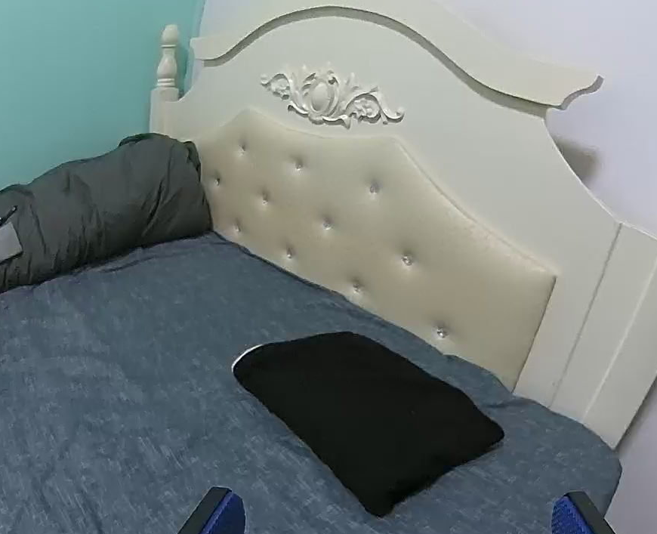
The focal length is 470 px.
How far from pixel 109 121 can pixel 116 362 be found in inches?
32.56

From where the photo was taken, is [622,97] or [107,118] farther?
[107,118]

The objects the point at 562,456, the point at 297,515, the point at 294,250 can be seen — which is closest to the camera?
the point at 297,515

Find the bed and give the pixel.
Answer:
[56, 529]

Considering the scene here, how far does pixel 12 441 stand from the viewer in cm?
52.7

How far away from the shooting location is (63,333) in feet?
2.546

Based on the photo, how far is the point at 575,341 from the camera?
62.0 centimetres

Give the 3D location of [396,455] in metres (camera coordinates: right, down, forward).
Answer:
(0.076, 0.213, 0.502)

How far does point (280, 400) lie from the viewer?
0.614 m

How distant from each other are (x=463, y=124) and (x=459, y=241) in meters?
0.186

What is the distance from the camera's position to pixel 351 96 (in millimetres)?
818

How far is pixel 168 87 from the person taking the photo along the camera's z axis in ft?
4.215

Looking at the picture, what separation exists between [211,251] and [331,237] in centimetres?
33.6

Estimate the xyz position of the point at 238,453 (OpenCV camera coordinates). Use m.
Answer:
(-0.119, 0.230, 0.556)

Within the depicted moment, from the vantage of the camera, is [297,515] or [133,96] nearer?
[297,515]

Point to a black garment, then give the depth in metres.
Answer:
(369,416), 0.559 metres

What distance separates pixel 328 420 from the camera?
1.840ft

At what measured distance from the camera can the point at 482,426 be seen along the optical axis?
0.551 meters

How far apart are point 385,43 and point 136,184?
0.617 meters

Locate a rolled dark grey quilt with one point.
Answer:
(109, 205)
